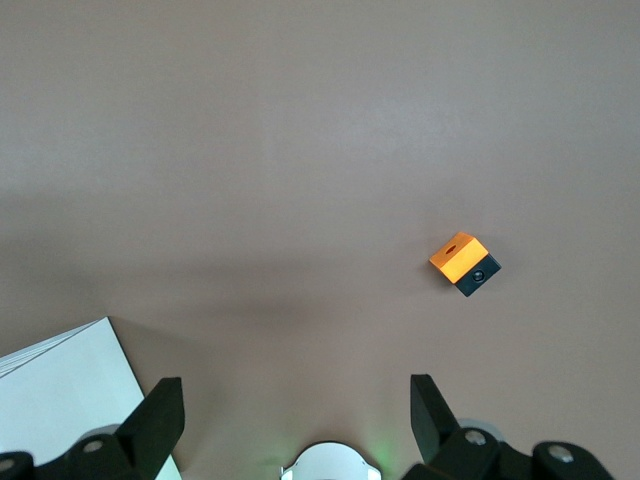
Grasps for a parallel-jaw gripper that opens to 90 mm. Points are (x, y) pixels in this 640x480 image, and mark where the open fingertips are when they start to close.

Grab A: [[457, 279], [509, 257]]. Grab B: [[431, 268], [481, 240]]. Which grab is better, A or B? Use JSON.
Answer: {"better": "B", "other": "finger_hits_object"}

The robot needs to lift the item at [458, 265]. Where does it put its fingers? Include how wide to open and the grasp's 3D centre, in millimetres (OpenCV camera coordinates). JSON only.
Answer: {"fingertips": [[443, 283], [486, 244]], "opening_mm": 90, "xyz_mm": [229, 36, 622]}

